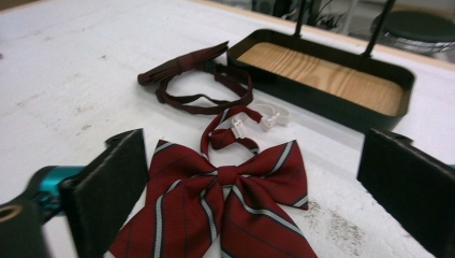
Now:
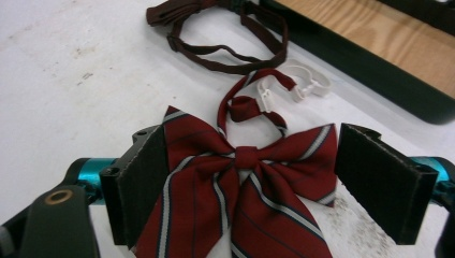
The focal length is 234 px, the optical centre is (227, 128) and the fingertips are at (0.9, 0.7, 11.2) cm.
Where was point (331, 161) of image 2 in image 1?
[299, 171]
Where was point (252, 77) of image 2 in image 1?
[226, 114]
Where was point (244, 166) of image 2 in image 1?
[226, 182]
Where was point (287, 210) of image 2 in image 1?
[267, 212]
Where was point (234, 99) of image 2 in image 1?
[213, 131]
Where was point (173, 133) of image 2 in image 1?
[163, 161]
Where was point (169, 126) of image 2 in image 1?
[159, 156]
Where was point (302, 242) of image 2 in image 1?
[284, 240]
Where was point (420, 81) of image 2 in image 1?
[358, 105]
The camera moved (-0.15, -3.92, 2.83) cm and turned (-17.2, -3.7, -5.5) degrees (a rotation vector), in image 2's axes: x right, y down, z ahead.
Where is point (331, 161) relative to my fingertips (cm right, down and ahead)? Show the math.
Same point in image 1: (299, 171)
Lens distortion: small
Without the rotation = (299, 171) rotated by (17.2, 3.7, 5.5) degrees = (314, 108)
Shift in y = 108 - 161 = -53 px
Pixels from centre = 108 - 128 = -20 px
Depth = (focal length * move down - pixels from centre * move ahead) / shift = (234 * (-3.92) - (-20) * 2.83) / (-53) = (-917.28 - (-56.6)) / (-53) = -860.68 / (-53) = 16.2 cm
Right of the camera = (x - centre x) * depth / focal length = (331 - 227) * 16.2 / 234 = 7.2 cm
Down from the camera = (y - centre y) * depth / focal length = (161 - 128) * 16.2 / 234 = 2.3 cm
Offset = (right, down, depth) - fingertips = (7.2, 2.3, 16.2) - (0.9, 0.7, 11.2) = (6.3, 1.6, 5.0) cm
Between the fingers? no
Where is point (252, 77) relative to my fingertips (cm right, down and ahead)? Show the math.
Same point in image 1: (226, 114)
Lens distortion: small
Without the rotation = (226, 114) rotated by (17.2, 3.7, 5.5) degrees = (247, 41)
Shift in y = 41 - 77 = -36 px
Pixels from centre = 41 - 128 = -87 px
Depth = (focal length * move down - pixels from centre * move ahead) / shift = (234 * (-3.92) - (-87) * 2.83) / (-36) = (-917.28 - (-246.21)) / (-36) = -671.07 / (-36) = 18.6 cm
Right of the camera = (x - centre x) * depth / focal length = (252 - 227) * 18.6 / 234 = 2.0 cm
Down from the camera = (y - centre y) * depth / focal length = (77 - 128) * 18.6 / 234 = -4.1 cm
Offset = (right, down, depth) - fingertips = (2.0, -4.1, 18.6) - (0.9, 0.7, 11.2) = (1.1, -4.8, 7.4) cm
Between the fingers? no
